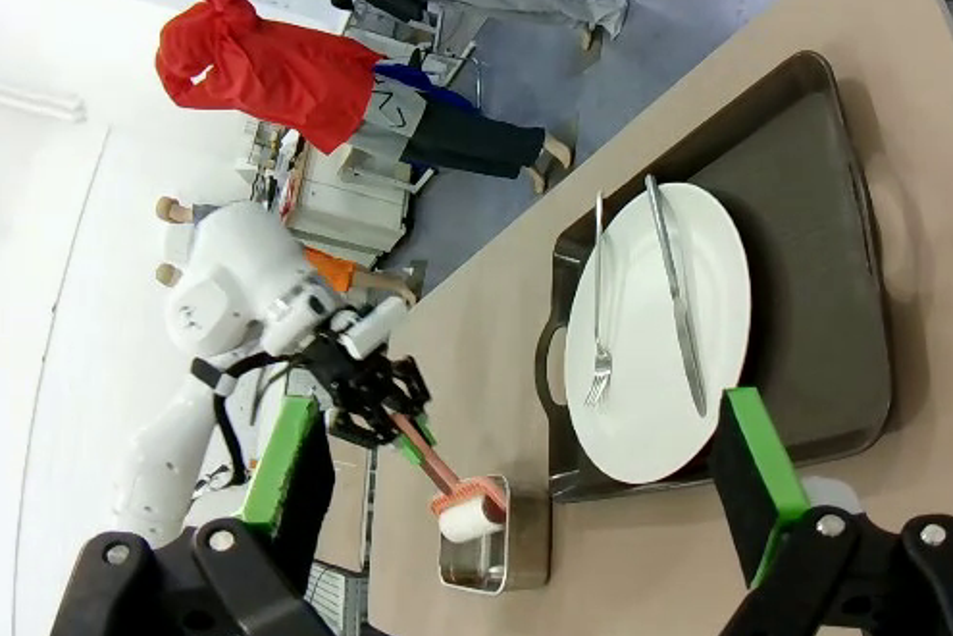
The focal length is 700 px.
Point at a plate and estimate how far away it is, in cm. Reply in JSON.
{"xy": [659, 332], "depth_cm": 58.5}
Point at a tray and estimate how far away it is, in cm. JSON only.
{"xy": [823, 236], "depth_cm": 46.0}
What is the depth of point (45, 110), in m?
4.64
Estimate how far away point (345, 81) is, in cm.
217.8
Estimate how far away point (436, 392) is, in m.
1.07
